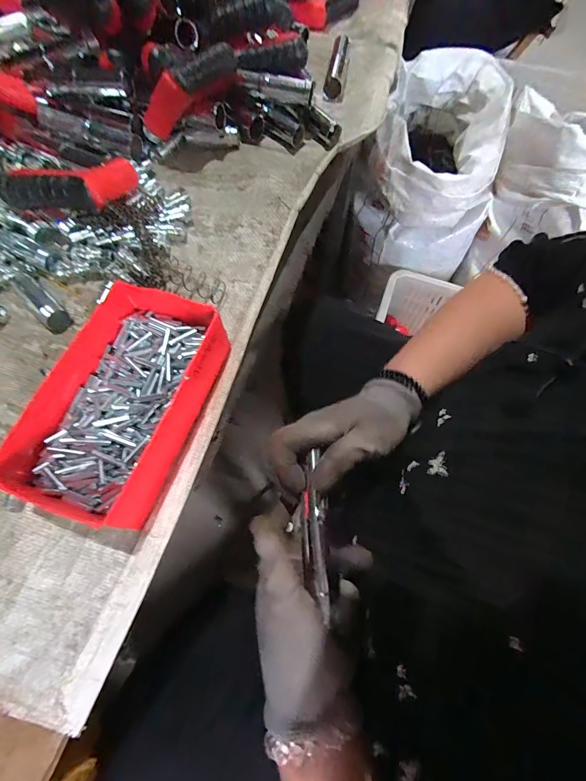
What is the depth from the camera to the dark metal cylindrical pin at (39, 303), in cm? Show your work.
Edges: (16, 274), (66, 331)
True size across the view ≈ 7.8 cm
Size in pixels = √((66 - 16)² + (331 - 274)²) = 76 px
Focal length ≈ 350 px
Distance = focal length · true size / size in pixels = 350 · 7.8 / 76 = 35.9 cm
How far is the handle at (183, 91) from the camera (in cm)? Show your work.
Edges: (143, 124), (233, 48)
True size across the view ≈ 14.2 cm
Size in pixels = √((233 - 143)² + (124 - 48)²) = 118 px
Distance = focal length · true size / size in pixels = 350 · 14.2 / 118 = 42.1 cm
